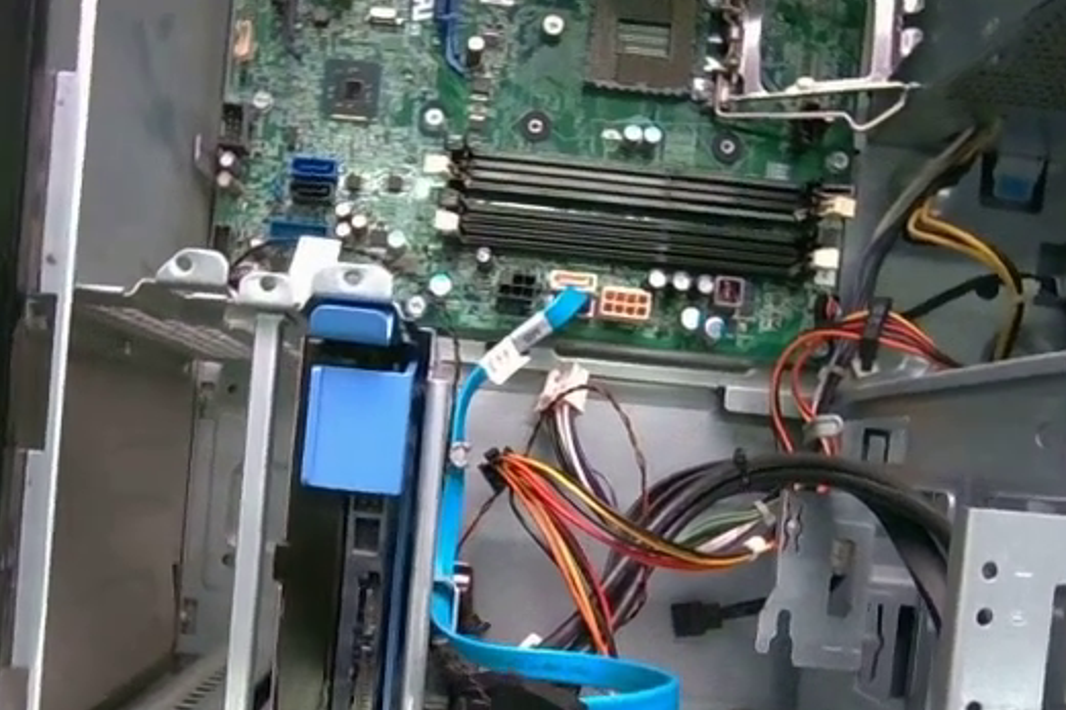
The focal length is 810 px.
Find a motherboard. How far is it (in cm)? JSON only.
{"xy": [508, 140], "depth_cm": 31.3}
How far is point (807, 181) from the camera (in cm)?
31.3
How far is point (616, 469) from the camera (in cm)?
32.6
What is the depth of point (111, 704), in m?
0.252
